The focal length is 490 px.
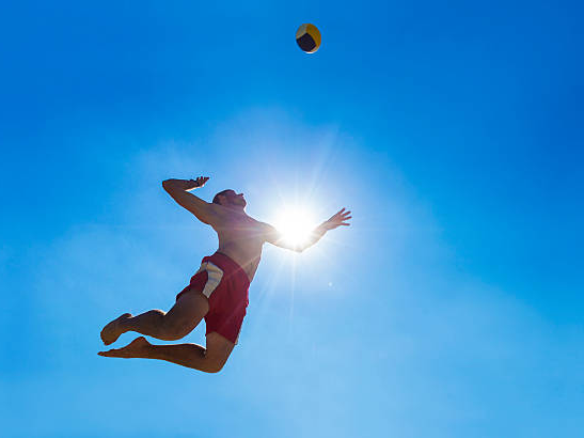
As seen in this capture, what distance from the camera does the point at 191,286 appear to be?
6.55 meters

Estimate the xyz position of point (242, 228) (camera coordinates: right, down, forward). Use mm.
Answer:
(-728, 135, 7302)

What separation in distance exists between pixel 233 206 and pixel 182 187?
34.7 inches

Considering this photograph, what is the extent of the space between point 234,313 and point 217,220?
1.34 metres

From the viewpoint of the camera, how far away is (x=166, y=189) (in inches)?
274

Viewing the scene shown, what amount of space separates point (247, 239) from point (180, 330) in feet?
5.87

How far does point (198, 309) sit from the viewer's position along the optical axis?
6274mm

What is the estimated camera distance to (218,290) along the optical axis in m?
6.67

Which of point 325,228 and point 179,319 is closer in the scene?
point 179,319

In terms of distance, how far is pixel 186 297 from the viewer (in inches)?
252

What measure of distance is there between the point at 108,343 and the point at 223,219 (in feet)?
7.44

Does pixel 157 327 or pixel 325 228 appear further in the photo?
pixel 325 228

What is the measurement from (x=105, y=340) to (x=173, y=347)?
0.90 meters

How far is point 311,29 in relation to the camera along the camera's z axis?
1050 cm

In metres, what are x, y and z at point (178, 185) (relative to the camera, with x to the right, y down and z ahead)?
(-1.62, -0.48, 7.05)

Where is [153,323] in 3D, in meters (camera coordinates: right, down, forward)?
(-1.70, 1.28, 6.02)

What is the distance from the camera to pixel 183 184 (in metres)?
7.12

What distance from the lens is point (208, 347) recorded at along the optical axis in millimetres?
6704

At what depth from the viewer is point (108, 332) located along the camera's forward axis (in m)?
6.30

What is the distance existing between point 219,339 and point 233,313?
40cm

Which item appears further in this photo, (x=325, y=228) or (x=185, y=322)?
(x=325, y=228)
